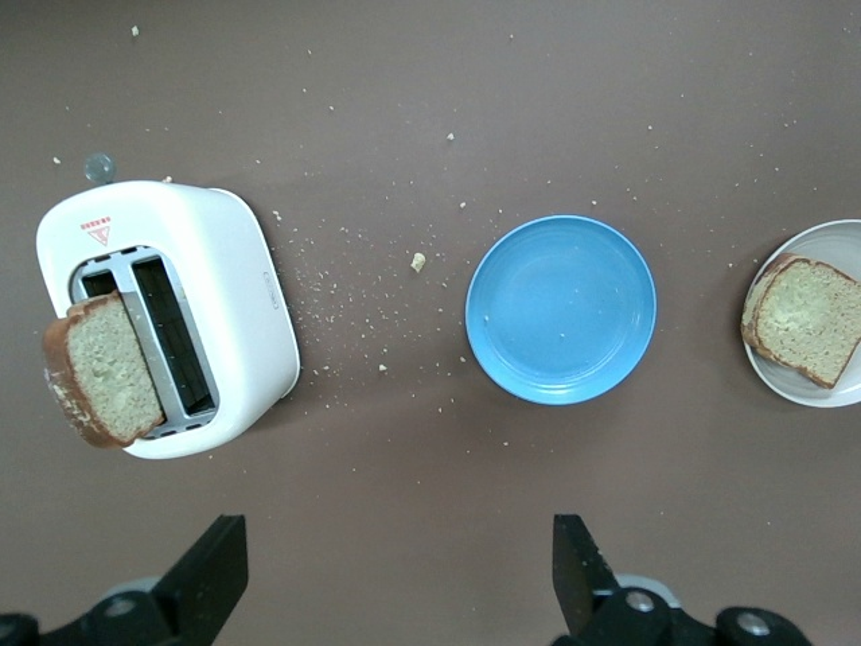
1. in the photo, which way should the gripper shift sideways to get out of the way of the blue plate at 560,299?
left
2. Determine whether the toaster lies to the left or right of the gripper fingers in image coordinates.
left
